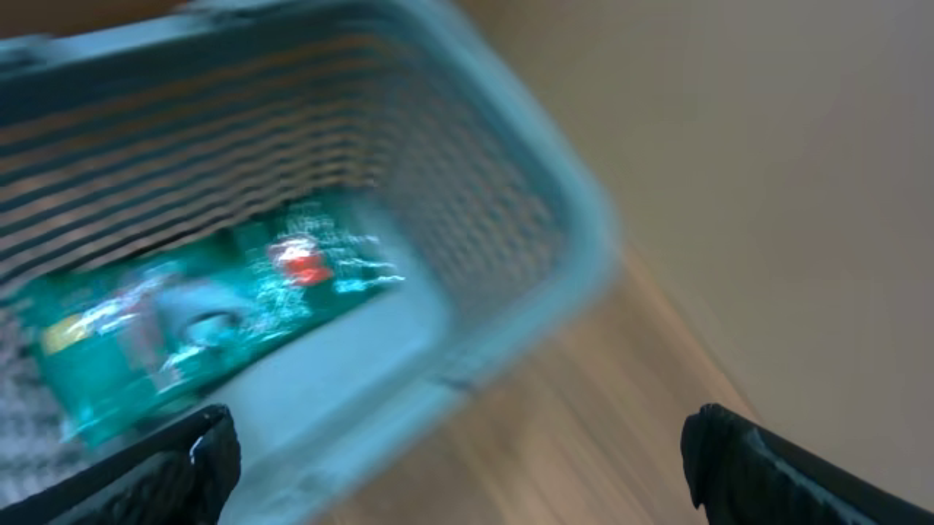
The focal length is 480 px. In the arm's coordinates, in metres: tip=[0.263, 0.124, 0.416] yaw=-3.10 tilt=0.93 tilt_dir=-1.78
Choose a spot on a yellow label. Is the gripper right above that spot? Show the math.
Yellow label: at (66, 333)
Going straight down, the gripper lands at: (359, 459)
Gap right in the image ~ -0.227 m
Gap up in the image ~ 0.098 m
Image right, in the arm's axes = (cos(yaw), sin(yaw)) = (cos(-3.10), sin(-3.10)) = (-0.999, -0.042)
Image up, in the arm's axes = (-sin(yaw), cos(yaw)) = (0.042, -0.999)
Move = gap right * image right + gap up * image up = -0.227 * (-0.999, -0.042) + 0.098 * (0.042, -0.999) = (0.231, -0.088) m
New position = tip + move = (0.263, 0.124) + (0.231, -0.088) = (0.494, 0.036) m
Distance to move = sqrt(0.231**2 + (-0.088)**2) = 0.247 m
Lined up (within 0.02 m)? 0.247 >= 0.02, so no
